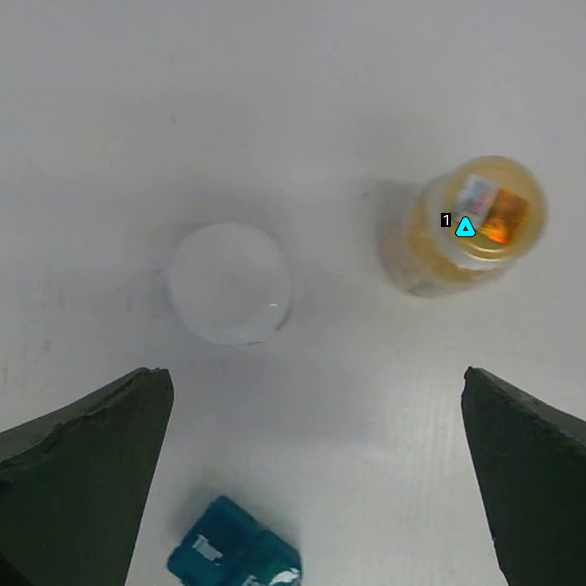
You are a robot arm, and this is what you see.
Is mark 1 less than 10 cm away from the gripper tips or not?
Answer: yep
